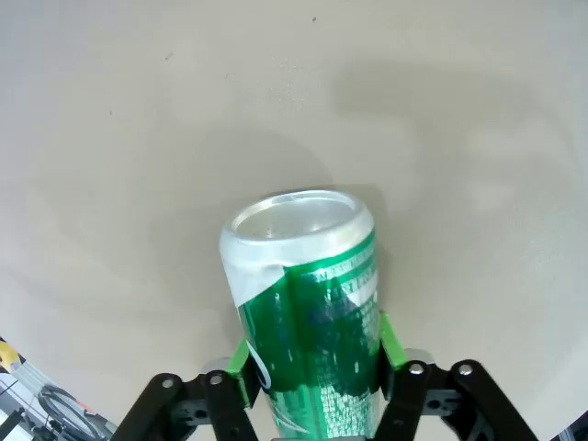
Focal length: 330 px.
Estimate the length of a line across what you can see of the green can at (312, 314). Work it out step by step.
True size ≈ 4.7 cm
Opposite edges: (242, 322), (379, 308)
Size in the image = √((379 − 242)² + (322 − 308)²) = 138 px
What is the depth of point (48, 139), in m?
0.15
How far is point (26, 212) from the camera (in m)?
0.17
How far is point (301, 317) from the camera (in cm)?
9.6
